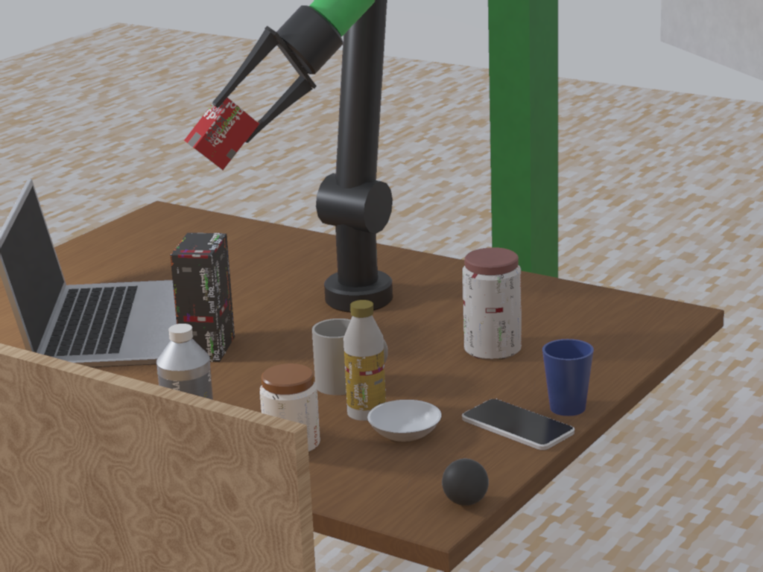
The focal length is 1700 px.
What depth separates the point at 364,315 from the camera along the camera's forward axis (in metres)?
2.240

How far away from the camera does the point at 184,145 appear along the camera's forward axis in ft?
21.153

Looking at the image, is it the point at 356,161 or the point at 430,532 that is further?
the point at 356,161

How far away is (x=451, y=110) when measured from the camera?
6744 mm

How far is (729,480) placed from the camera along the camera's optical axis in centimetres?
387.4

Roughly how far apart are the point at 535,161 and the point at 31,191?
179.2cm

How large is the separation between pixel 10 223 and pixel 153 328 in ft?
0.868

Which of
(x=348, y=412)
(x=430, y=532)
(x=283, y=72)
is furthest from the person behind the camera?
(x=283, y=72)

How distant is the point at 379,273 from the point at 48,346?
528mm

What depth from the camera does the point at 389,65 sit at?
292.39 inches

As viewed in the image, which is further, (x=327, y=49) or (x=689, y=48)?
(x=689, y=48)

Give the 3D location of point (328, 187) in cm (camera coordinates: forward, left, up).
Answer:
(259.8, 8.0, 15.1)

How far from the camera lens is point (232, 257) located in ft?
9.438

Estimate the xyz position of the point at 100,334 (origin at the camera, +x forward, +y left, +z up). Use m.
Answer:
(2.561, 0.423, -0.074)

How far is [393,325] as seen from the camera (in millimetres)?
2581

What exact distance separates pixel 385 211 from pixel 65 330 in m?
0.521

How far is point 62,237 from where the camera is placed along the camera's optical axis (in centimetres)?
554.9
